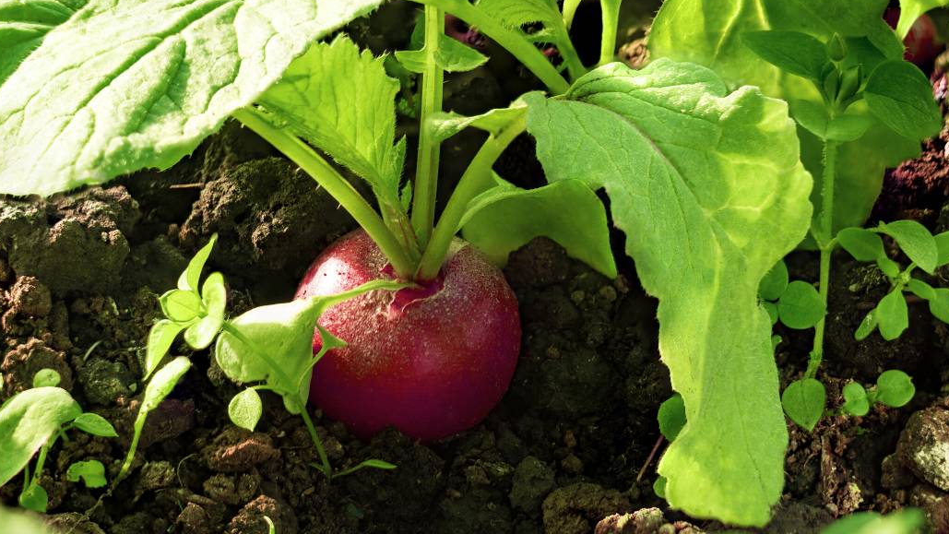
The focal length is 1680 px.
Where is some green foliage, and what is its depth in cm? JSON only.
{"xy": [695, 253], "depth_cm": 25.4}
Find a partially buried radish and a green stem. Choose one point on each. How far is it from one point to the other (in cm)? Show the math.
Partially buried radish: at (412, 343), depth: about 28.3 cm
Green stem: at (823, 247), depth: about 28.9 cm
Difference in the image plane: about 7.2 cm
Depth difference = 28.9 - 28.3 = 0.6 cm
Total distance = sqrt(difference in the image plane^2 + depth difference^2) = sqrt(7.2^2 + 0.6^2) = 7.2 cm
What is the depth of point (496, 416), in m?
0.300
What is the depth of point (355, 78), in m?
0.267
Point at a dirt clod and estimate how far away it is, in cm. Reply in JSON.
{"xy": [239, 450], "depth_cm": 27.9}
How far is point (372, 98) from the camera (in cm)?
27.1
